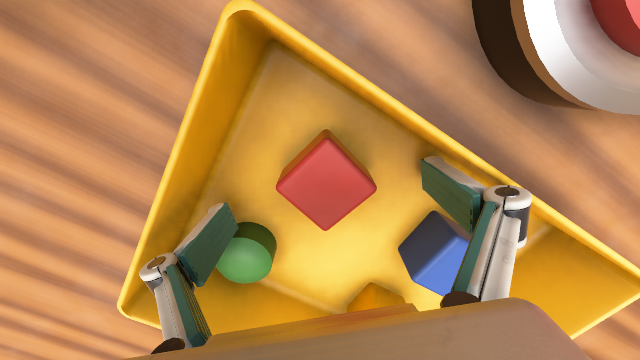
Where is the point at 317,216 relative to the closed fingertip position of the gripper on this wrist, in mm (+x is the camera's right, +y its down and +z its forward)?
(-4, 13, -16)

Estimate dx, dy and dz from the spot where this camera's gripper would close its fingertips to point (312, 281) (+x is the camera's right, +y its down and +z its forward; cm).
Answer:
(-1.0, 8.9, 5.4)

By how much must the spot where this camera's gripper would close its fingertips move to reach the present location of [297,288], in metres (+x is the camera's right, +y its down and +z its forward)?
(-0.025, 0.098, 0.058)

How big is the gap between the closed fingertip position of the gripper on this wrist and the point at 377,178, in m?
0.05

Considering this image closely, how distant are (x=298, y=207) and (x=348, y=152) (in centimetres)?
5.1

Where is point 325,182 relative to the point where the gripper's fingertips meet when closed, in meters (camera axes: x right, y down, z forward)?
(0.001, -0.010, -0.026)

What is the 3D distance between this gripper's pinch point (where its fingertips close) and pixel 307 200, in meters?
0.02

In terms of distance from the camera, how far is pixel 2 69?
0.16 m

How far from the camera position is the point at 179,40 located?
149 millimetres

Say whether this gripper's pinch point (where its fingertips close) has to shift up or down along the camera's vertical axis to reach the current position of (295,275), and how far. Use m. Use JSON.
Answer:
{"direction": "down", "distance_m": 0.082}

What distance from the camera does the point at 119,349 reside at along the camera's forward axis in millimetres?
275

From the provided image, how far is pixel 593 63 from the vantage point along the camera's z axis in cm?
12.0

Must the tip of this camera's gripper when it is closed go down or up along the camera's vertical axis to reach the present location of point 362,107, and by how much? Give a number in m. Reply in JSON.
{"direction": "up", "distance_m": 0.063}

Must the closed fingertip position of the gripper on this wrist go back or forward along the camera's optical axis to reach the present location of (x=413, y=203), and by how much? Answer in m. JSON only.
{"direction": "forward", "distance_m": 0.019}

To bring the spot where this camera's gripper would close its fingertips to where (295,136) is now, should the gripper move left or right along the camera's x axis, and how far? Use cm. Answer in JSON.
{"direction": "left", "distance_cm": 2.1}

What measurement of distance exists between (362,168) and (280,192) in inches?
2.25

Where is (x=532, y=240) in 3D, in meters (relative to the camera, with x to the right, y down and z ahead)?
(0.190, 0.054, 0.204)

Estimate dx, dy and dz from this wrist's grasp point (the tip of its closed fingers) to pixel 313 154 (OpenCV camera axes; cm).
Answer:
(-0.7, -2.7, -3.3)

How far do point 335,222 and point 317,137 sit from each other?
60 millimetres

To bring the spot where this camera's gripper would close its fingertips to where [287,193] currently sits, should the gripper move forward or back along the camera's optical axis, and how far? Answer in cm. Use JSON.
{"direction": "back", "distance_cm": 2.3}
